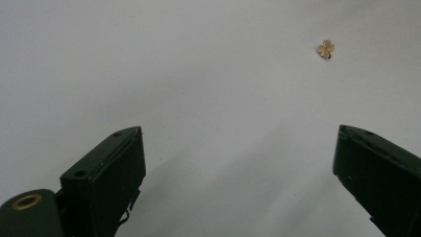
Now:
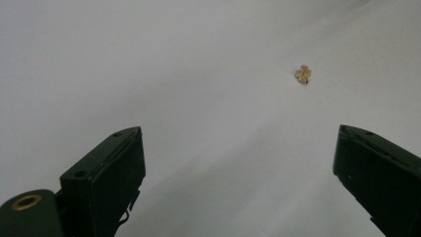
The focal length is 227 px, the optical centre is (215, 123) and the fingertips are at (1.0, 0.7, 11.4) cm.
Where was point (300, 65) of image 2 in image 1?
[322, 40]
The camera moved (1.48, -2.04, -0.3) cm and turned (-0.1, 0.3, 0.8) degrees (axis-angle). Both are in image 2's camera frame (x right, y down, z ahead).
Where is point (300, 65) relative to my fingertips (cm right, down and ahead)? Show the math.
In image 1: (322, 40)
Lens distortion: small
Corrected for the turn = (322, 40) rotated by (0.1, -0.3, -0.8) degrees = (319, 38)
Shift in y = 38 − 65 = -27 px
Pixels from centre = 38 − 123 = -85 px
Depth = (focal length × move down − pixels from centre × move ahead) / shift = (227 × (-2.04) − (-85) × (-0.3)) / (-27) = (-463.08 − 25.5) / (-27) = -488.58 / (-27) = 18.1 cm
Right of the camera = (x − centre x) × depth / focal length = (300 − 215) × 18.1 / 227 = 6.8 cm
Down from the camera = (y − centre y) × depth / focal length = (65 − 123) × 18.1 / 227 = -4.6 cm
From the fingertips = (right, down, depth) − fingertips = (6.8, -4.6, 18.1) − (1.0, 0.7, 11.4) = (5.8, -5.3, 6.7) cm
Would closing now pinch that exact spot? no
